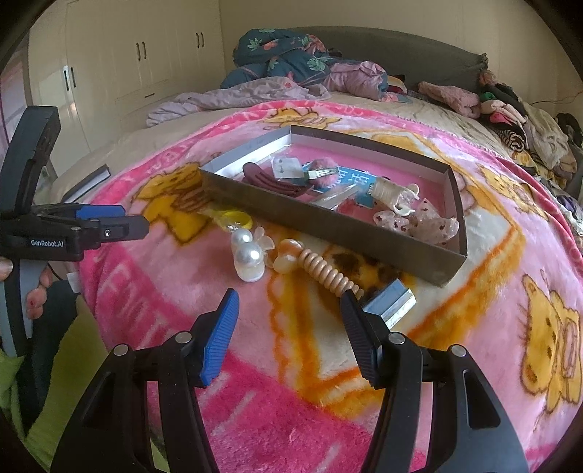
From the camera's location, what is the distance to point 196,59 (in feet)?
5.947

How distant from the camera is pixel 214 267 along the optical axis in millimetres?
206

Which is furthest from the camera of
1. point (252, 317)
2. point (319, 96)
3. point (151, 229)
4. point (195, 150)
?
point (319, 96)

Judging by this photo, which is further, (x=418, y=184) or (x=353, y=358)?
(x=418, y=184)

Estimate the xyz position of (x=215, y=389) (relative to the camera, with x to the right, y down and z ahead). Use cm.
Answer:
(-5.4, 11.1, 13.0)

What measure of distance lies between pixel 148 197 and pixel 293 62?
4.011 feet

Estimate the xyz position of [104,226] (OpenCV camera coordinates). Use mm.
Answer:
(-128, -9, 116)

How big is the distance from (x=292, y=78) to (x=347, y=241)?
125.1 cm

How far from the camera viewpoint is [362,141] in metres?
0.342

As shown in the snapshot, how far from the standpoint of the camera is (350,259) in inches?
7.85

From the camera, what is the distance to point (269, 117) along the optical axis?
0.592 metres

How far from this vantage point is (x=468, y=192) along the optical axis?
286 millimetres

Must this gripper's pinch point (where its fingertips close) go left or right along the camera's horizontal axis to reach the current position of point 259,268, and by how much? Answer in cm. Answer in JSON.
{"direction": "left", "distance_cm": 2.5}

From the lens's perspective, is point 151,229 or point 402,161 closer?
point 151,229

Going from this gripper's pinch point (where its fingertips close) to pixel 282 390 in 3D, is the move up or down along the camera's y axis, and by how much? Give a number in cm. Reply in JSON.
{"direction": "down", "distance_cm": 7.0}

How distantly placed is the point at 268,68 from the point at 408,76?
1.196m

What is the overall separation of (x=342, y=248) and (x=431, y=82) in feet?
6.450

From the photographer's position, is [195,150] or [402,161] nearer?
[402,161]

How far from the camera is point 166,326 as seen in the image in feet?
0.546

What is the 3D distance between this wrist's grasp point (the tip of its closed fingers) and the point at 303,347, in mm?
51

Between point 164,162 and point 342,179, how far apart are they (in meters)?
0.372

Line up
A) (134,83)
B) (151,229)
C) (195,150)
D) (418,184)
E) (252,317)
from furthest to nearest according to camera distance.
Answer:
(134,83) > (195,150) > (418,184) > (151,229) > (252,317)

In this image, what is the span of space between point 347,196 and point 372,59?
1985mm

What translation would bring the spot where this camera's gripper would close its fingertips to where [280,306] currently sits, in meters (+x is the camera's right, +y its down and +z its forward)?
(-0.008, 0.018, 0.047)

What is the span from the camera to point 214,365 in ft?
0.238

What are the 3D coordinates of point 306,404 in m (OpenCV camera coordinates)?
(0.012, 0.113, 0.122)

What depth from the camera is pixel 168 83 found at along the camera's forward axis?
1700mm
